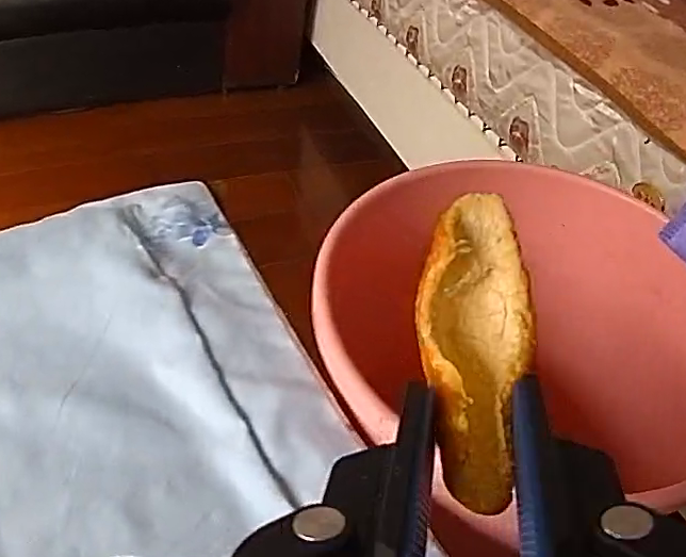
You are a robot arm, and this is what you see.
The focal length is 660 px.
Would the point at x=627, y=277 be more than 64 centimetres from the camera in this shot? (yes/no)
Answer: No
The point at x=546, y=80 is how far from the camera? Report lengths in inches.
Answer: 28.4 inches
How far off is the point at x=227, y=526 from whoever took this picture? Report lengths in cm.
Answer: 23.2 centimetres
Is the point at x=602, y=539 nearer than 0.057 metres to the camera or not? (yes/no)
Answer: No
